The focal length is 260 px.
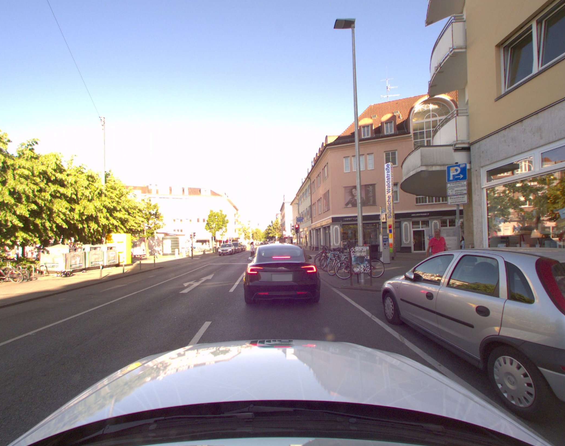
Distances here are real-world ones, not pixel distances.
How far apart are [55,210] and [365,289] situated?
1584 centimetres

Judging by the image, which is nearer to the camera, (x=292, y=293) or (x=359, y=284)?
(x=292, y=293)

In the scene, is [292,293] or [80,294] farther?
[80,294]

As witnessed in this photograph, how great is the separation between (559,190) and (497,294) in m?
13.1

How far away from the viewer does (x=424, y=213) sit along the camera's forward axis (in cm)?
2521

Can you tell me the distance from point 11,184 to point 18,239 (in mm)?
2644

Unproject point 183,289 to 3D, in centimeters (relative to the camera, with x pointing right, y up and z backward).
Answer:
(-331, -218, -843)

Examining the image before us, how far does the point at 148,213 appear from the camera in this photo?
32554 mm

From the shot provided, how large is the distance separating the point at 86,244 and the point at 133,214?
4.63m

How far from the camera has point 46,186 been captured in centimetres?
1359

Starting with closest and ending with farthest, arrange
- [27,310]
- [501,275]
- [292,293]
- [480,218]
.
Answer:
[501,275], [292,293], [27,310], [480,218]

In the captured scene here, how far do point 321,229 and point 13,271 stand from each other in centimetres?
2764

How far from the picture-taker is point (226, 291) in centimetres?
795

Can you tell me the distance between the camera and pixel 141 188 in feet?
257

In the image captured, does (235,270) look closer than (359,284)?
No

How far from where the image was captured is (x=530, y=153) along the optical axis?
718cm

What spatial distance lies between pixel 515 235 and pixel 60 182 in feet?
68.3

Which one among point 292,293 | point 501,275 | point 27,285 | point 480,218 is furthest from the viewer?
point 27,285

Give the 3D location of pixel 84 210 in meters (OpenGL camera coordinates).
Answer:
(-12.43, 0.76, -15.91)

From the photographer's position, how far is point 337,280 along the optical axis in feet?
31.7

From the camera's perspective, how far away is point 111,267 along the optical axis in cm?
1754

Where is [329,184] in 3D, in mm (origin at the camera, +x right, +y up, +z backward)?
(4906, 4064, -28940)

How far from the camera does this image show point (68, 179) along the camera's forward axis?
14528 millimetres
